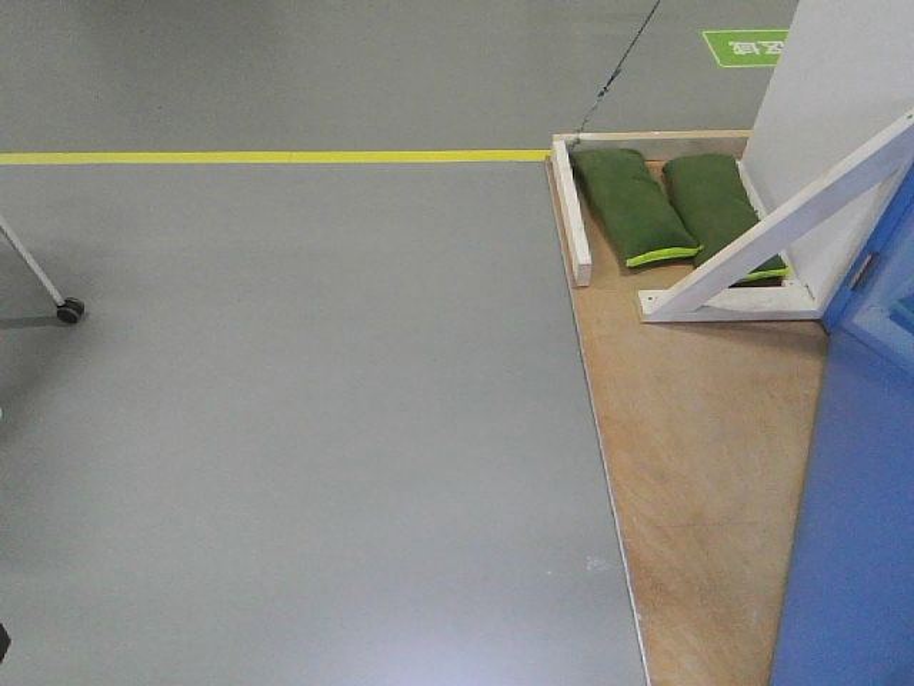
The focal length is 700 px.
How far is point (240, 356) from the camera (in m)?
1.65
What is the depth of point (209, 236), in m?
1.98
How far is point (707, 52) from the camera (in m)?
2.55
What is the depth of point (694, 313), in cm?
166.2
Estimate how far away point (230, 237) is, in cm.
193.6
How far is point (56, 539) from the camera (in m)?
1.36
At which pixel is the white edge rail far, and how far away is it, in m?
(730, 142), 2.051 m
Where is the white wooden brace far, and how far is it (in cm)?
(714, 300), 166.6 cm
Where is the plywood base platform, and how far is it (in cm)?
(706, 430), 149.2 cm
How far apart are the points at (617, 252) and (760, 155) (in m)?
0.51
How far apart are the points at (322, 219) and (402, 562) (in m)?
1.02
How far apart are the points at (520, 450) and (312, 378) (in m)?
0.50
